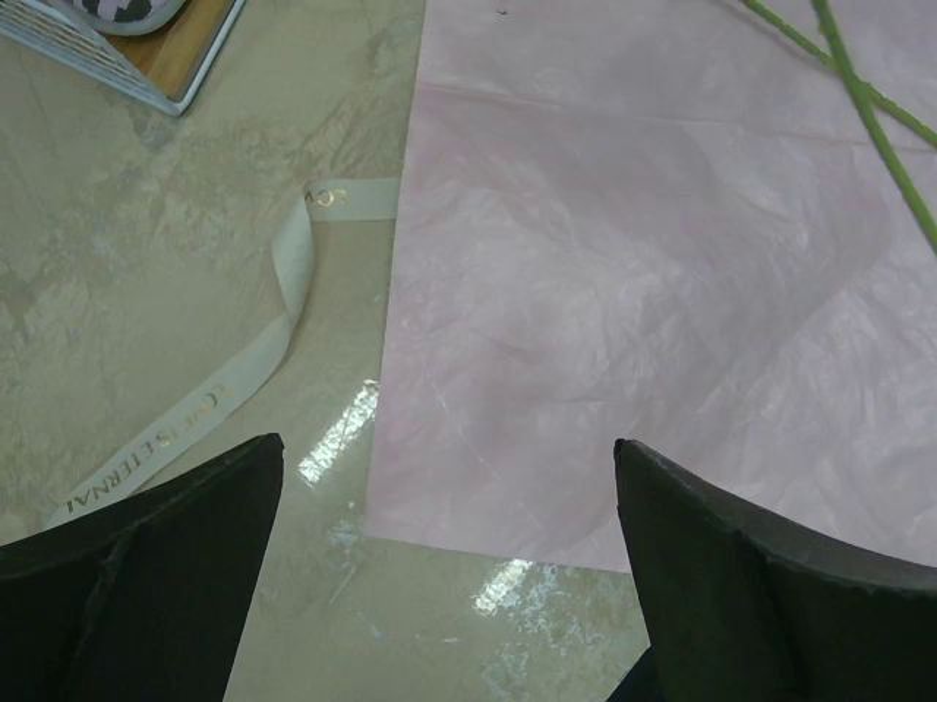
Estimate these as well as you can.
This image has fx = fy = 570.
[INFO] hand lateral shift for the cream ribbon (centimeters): 7.8 to the left
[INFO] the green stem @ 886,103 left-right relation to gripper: right
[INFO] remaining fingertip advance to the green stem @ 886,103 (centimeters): 25.5
